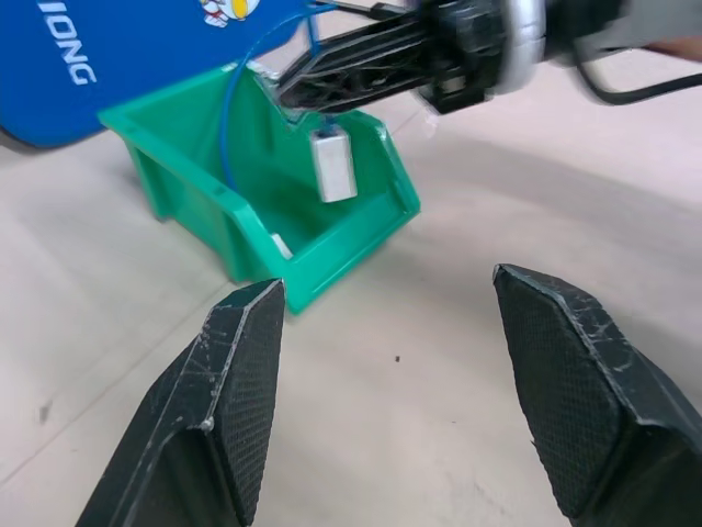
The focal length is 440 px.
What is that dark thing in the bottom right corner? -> It's one of the black fingers of a gripper.
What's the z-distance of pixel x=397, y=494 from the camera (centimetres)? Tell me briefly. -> The depth of pixel x=397, y=494 is 19.4cm.
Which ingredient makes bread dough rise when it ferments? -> Yeast
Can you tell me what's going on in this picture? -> A robot gripper reaches over a green plastic bin on a pale surface, with a small whitish block at the bin and another pair of black gripper fingers in the foreground.
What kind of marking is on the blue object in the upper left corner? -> White lettering and a cartoon picture
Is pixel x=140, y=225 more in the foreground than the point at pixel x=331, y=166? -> No.
